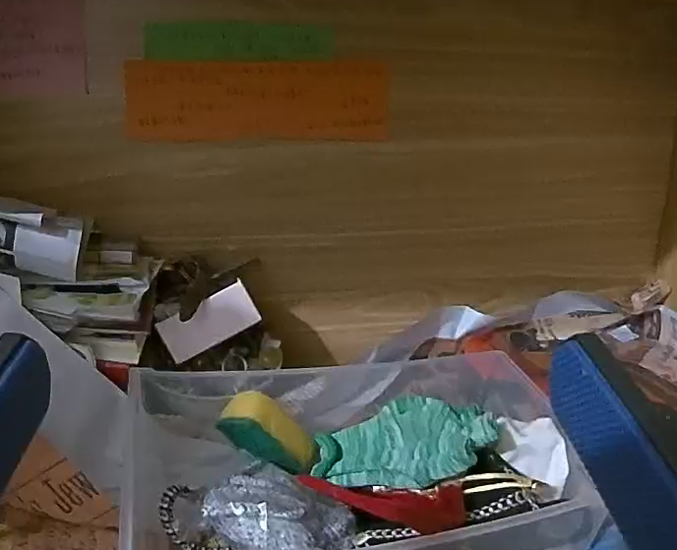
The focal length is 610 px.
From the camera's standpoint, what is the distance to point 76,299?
35.2 centimetres

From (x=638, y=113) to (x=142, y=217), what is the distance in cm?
45.8

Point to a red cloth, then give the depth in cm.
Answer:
[414, 502], 28.1 cm

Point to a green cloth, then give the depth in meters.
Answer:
(404, 443), 0.324 meters

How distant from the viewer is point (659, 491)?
2.97 inches

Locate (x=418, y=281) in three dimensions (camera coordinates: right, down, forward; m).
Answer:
(0.071, 0.007, 0.531)

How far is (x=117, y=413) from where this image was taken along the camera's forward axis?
375 millimetres

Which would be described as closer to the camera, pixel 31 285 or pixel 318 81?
pixel 31 285

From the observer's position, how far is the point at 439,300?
544mm

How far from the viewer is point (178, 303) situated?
16.74 inches

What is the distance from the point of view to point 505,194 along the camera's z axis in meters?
0.516

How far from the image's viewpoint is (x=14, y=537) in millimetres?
301

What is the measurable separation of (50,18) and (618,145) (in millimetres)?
506

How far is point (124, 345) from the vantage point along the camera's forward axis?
14.92 inches

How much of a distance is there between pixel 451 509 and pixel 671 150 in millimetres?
448

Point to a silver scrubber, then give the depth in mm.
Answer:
(267, 517), 279 mm

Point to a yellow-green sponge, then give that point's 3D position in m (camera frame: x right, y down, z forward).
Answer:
(267, 423), at (-0.040, 0.088, 0.344)

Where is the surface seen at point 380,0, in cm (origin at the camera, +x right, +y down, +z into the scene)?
(3.4, -20.6, 42.2)

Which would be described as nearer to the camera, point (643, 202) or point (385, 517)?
point (385, 517)

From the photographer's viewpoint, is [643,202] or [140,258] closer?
[140,258]

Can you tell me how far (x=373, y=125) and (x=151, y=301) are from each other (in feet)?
0.711
